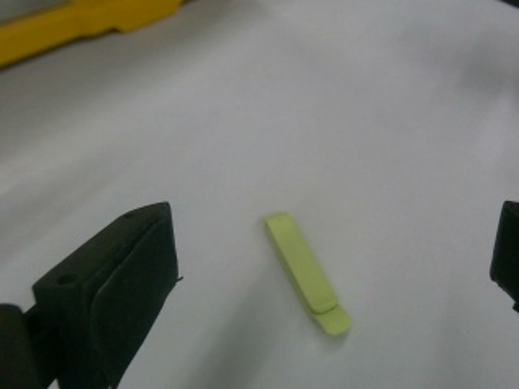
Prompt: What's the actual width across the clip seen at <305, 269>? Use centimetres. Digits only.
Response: 1.5

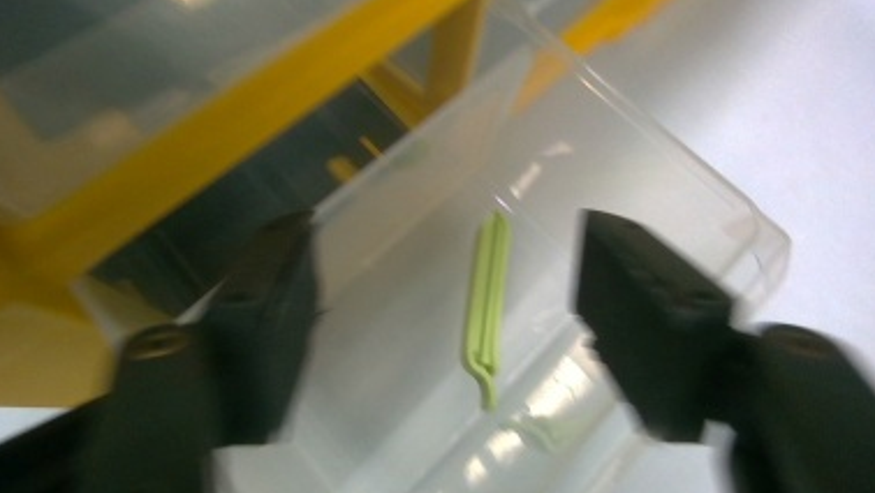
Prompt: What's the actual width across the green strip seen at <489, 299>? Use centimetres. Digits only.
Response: 1.4

